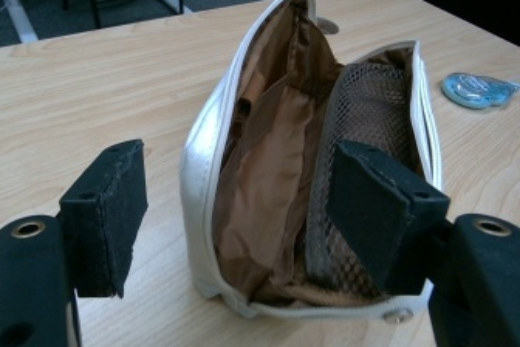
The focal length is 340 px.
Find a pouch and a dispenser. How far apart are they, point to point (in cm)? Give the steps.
Pouch: pixel (276, 180), depth ≈ 24.7 cm
Dispenser: pixel (477, 87), depth ≈ 35.2 cm
Gap across the image ≈ 25.1 cm
Depth gap = 35.2 - 24.7 = 10.5 cm
Total distance = √(gap across the image² + depth gap²) = √(25.1² + 10.5²) = 27.2 cm
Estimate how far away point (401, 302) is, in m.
0.12
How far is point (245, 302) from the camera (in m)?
0.16
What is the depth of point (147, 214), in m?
0.22
